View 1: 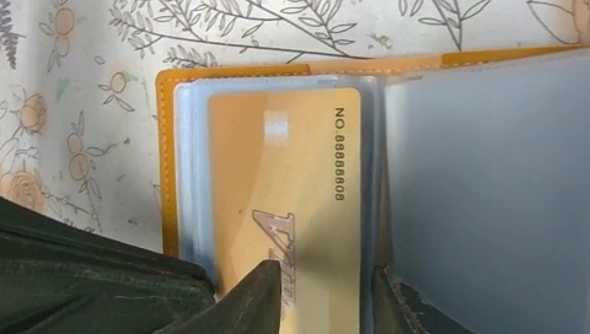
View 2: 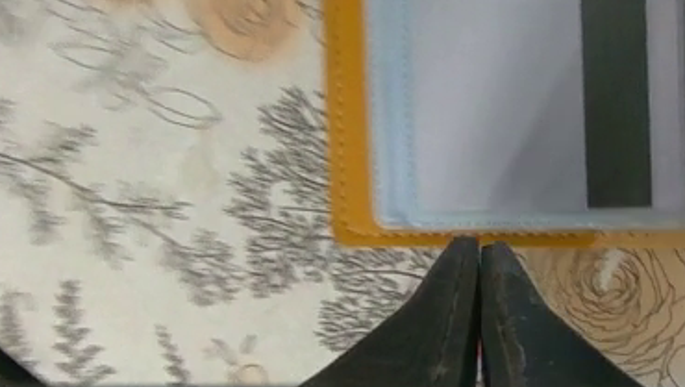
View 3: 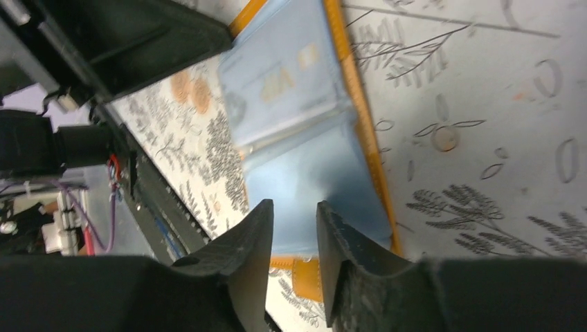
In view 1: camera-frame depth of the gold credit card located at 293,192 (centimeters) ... 15
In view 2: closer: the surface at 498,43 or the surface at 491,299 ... surface at 491,299
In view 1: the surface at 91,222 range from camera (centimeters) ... 22
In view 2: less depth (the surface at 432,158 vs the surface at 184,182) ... surface at 432,158
